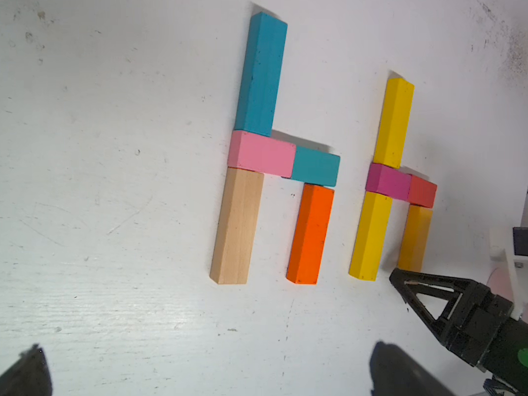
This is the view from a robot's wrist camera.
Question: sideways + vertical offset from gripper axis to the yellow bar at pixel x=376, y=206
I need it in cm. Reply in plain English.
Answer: The sideways and vertical offset from the gripper's axis to the yellow bar at pixel x=376, y=206 is 17.6cm right and 10.5cm down.

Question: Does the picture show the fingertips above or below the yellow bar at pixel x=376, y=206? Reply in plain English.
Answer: In the picture, the fingertips are below the yellow bar at pixel x=376, y=206.

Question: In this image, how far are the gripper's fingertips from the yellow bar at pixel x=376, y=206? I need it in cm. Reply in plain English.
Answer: Right now, the yellow bar at pixel x=376, y=206 is 32.2cm from the gripper tips.

